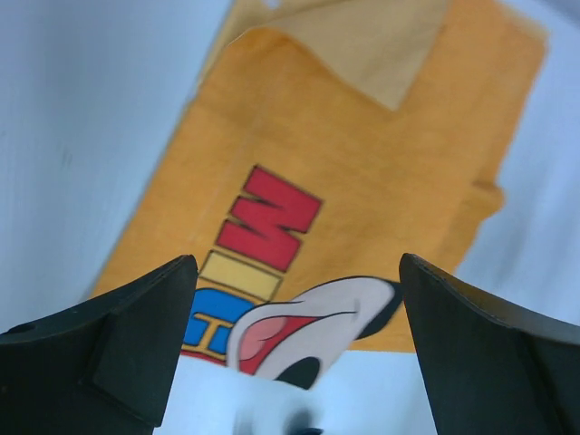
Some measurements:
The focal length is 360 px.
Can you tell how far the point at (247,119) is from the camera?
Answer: 28.1 cm
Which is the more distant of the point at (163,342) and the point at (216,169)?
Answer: the point at (216,169)
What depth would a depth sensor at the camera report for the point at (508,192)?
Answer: 43.9 cm
